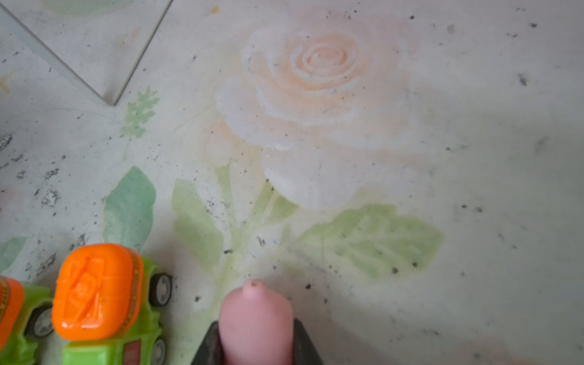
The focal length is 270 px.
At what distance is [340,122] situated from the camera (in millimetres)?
136

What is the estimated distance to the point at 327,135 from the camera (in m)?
0.133

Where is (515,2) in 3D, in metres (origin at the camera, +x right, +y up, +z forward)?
(0.108, 0.083, 0.149)

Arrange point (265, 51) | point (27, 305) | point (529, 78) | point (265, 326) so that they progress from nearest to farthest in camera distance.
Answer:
point (265, 326) < point (27, 305) < point (529, 78) < point (265, 51)

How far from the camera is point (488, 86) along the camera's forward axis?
0.134 meters

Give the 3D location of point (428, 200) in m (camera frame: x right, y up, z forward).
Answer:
(0.054, -0.007, 0.118)

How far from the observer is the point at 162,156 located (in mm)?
140

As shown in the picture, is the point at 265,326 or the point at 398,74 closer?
the point at 265,326

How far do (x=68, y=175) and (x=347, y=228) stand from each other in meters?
0.158

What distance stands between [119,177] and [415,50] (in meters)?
0.168

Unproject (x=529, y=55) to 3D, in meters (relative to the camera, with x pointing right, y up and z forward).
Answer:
(0.105, 0.054, 0.138)

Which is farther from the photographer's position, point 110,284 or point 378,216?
point 378,216

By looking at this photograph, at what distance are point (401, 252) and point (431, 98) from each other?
7.0cm

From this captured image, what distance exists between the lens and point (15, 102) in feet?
0.560

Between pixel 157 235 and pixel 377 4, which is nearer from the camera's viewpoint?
pixel 157 235

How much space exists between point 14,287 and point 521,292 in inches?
7.53

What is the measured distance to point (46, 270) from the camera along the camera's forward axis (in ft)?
0.403

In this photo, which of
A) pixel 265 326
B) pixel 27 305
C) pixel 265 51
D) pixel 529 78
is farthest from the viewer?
pixel 265 51

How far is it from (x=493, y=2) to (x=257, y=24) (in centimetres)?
12.3

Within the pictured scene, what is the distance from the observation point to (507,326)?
0.331 ft

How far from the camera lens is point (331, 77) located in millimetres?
146

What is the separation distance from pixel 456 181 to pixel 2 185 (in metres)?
0.249

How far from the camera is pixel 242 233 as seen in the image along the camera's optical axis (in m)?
0.120
